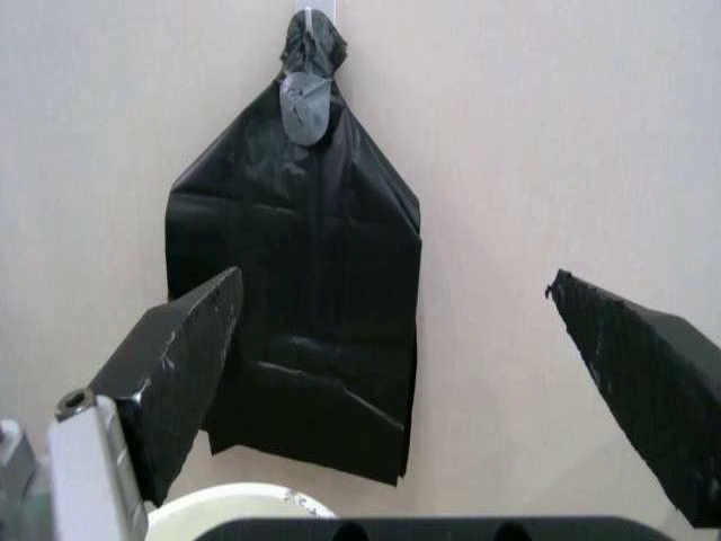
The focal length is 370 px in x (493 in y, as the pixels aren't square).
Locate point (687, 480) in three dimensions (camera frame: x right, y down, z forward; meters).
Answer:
(0.068, 0.032, 0.075)

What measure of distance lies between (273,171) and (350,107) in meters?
0.118

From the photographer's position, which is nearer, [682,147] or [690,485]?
[690,485]

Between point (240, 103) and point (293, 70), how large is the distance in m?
0.100

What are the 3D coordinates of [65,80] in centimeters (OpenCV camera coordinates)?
(-40.2, -19.7, 49.8)

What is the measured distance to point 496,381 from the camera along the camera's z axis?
0.495 meters

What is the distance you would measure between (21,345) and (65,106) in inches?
12.06

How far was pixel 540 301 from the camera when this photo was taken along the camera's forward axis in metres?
0.469

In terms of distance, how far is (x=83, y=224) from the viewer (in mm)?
534

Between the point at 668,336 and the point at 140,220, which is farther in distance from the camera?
the point at 140,220

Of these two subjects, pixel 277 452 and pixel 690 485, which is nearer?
pixel 690 485

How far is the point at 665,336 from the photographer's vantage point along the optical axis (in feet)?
0.264

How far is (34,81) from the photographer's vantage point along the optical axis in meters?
0.505

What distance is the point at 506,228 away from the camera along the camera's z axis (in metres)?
0.459

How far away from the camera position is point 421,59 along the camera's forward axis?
0.438m

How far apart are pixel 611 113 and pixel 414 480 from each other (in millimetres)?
442

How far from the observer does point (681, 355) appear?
7.6 cm

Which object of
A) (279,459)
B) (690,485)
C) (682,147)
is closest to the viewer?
(690,485)

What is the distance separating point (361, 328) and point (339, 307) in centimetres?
3.1

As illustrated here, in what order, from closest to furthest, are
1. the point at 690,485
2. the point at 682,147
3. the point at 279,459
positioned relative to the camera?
the point at 690,485 → the point at 682,147 → the point at 279,459

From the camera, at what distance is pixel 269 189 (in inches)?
16.65

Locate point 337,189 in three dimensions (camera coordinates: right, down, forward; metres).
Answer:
(-0.023, -0.070, 0.416)

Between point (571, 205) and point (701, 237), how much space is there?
0.496 feet
